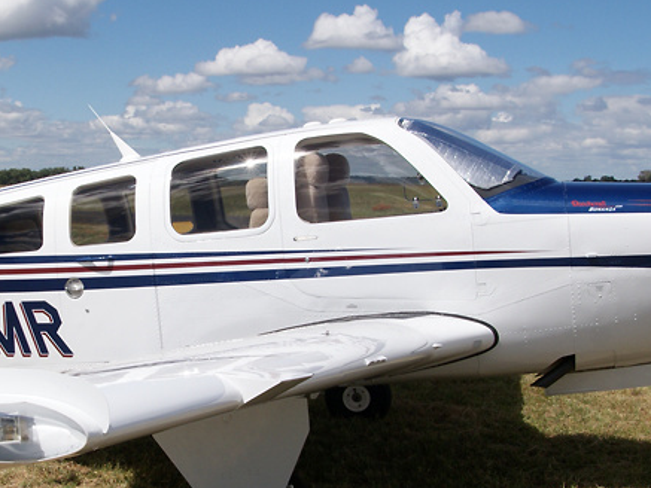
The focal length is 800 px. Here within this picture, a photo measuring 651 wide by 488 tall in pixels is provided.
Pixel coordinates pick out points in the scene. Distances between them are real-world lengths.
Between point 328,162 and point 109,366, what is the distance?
1974mm

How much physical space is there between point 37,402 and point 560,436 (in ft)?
18.0

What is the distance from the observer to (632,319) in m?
5.39

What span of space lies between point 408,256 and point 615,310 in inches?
50.3

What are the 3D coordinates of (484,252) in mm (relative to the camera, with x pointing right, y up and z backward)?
(927, -62, -5212)

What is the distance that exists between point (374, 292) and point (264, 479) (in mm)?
1416

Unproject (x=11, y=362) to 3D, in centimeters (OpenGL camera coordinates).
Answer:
(-224, -85, -543)

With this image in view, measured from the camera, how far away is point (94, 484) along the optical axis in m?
5.53

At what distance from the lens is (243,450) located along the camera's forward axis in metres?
4.42

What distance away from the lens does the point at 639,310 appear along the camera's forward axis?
17.7 feet

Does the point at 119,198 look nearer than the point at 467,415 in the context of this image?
Yes

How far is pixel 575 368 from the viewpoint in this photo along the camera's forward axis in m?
5.53

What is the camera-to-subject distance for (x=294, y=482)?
4784 millimetres

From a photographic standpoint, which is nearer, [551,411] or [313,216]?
[313,216]

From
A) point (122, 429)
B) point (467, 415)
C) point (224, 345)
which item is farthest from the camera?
point (467, 415)

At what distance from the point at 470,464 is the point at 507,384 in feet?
9.14

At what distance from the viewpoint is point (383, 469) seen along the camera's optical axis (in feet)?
19.8

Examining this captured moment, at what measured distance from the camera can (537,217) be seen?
17.3ft

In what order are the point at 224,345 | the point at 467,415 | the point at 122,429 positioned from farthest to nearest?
the point at 467,415, the point at 224,345, the point at 122,429

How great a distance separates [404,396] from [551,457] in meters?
2.02

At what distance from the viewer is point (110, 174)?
17.7 feet

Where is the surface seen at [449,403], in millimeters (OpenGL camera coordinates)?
(1133, -1539, -7998)

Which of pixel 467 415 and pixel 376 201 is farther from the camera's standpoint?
pixel 467 415
